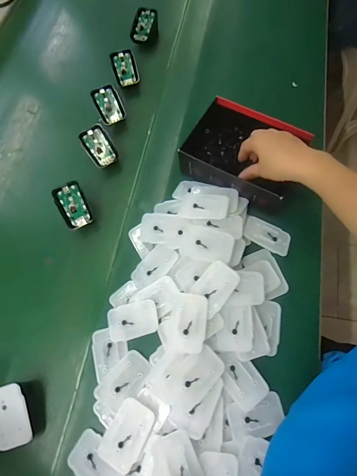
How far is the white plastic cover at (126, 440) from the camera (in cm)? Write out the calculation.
Edge pixels: (145, 406), (110, 466)
Physical size ~ 8.1 cm
Size in the image = sqrt((145 - 110)**2 + (466 - 406)**2) = 69 px
Focal length ~ 310 px
Depth = focal length * physical size / size in the image = 310 * 8.1 / 69 = 36.4 cm
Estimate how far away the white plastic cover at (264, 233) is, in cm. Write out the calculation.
Edge pixels: (244, 225), (289, 246)
Physical size ~ 7.3 cm
Size in the image = sqrt((289 - 244)**2 + (246 - 225)**2) = 50 px
Depth = focal length * physical size / size in the image = 310 * 7.3 / 50 = 45.3 cm
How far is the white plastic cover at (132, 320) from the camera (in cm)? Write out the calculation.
Edge pixels: (108, 326), (157, 315)
Physical size ~ 6.7 cm
Size in the image = sqrt((157 - 108)**2 + (326 - 315)**2) = 50 px
Depth = focal length * physical size / size in the image = 310 * 6.7 / 50 = 41.5 cm
